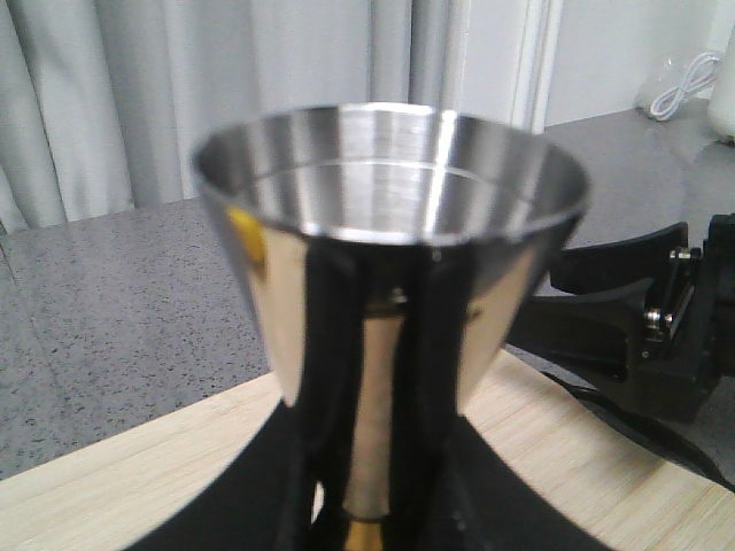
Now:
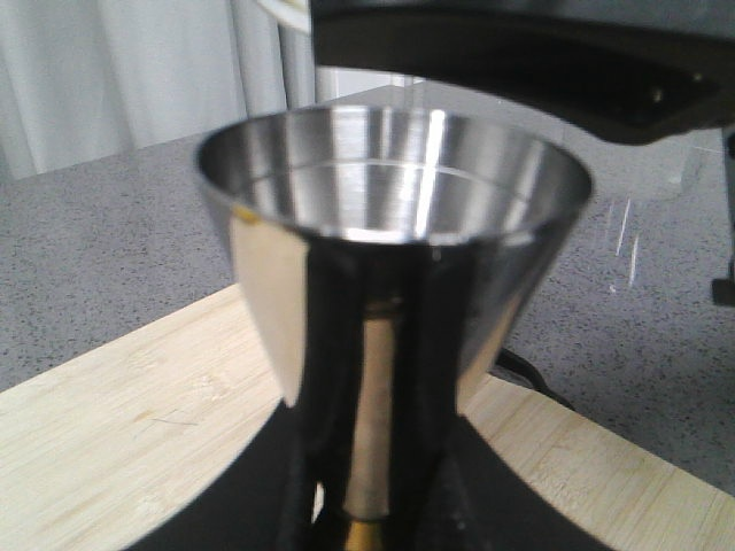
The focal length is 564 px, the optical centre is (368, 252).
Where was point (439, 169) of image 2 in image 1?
moved
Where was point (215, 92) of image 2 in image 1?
hidden
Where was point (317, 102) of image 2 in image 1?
hidden
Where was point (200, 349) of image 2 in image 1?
hidden
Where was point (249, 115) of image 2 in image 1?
hidden
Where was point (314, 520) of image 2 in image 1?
on the gripper
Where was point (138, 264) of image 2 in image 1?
hidden
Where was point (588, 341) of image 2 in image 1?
out of view
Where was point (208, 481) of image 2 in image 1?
hidden
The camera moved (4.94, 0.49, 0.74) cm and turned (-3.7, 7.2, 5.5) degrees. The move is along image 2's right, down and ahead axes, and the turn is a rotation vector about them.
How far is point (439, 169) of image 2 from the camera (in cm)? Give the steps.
Match in image 1: it moved, so can't triangulate
Depth by eye ≈ 10.9 cm
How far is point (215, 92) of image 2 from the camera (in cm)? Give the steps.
Match in image 1: hidden, so can't triangulate
Depth by eye ≈ 65.6 cm
